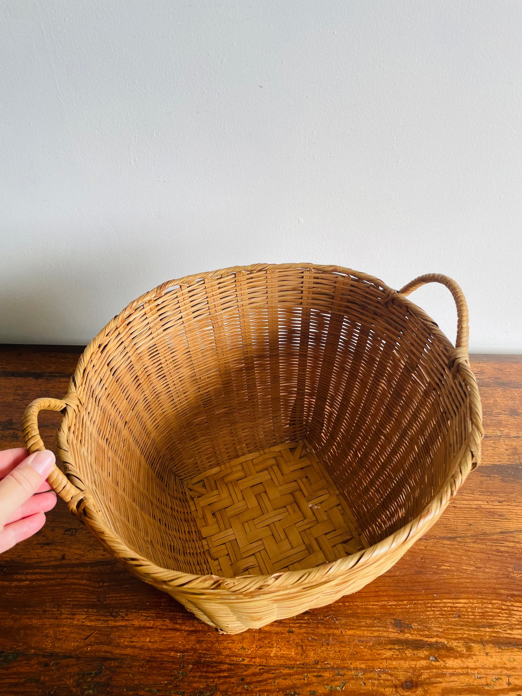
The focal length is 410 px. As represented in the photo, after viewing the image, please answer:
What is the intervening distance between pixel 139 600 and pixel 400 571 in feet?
1.29

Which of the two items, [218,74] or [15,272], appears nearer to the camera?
[218,74]

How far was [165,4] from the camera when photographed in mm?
502

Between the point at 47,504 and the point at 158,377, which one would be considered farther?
the point at 158,377

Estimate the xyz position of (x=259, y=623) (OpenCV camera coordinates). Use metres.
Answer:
(0.00, 0.34, 0.51)

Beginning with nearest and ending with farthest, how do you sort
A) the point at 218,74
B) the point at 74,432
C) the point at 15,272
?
the point at 74,432, the point at 218,74, the point at 15,272

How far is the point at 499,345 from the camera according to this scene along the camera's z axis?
965 mm

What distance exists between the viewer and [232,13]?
510mm

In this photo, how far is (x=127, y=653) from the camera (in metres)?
0.55

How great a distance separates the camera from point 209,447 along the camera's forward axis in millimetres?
758

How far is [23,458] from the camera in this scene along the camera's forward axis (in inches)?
17.7

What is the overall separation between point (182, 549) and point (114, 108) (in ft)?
2.17

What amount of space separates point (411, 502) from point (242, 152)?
576mm

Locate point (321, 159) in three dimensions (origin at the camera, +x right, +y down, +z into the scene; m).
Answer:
(0.10, -0.30, 0.65)

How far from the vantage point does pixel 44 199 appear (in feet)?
2.25

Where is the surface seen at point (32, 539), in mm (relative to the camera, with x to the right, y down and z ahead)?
(-359, 301, 646)

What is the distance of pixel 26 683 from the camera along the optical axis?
52cm

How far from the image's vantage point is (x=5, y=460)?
0.44 metres

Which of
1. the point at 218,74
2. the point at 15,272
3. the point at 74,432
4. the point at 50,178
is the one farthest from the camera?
the point at 15,272

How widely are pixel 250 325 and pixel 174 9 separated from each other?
0.43 meters

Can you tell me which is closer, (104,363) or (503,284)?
(104,363)

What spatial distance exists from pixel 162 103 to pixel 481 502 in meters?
0.82

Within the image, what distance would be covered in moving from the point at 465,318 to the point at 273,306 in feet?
0.94
